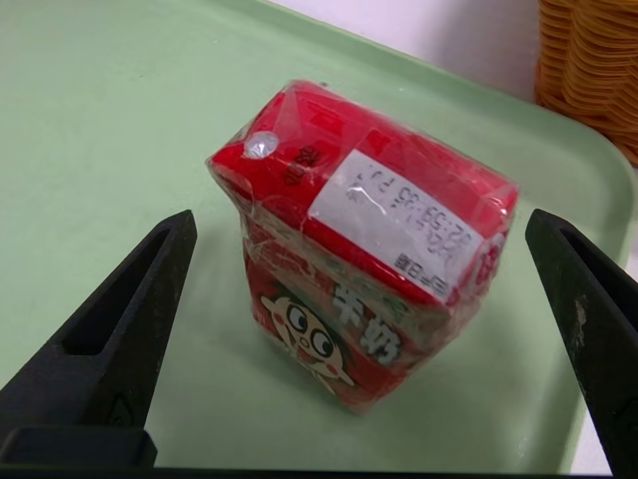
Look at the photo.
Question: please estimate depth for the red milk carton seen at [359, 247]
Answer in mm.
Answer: 68

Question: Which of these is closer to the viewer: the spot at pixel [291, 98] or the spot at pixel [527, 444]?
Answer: spot at pixel [291, 98]

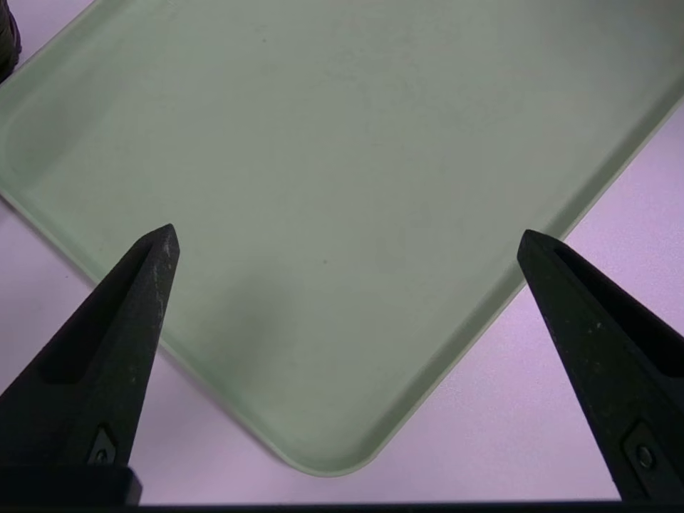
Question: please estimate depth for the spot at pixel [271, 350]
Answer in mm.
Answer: 243

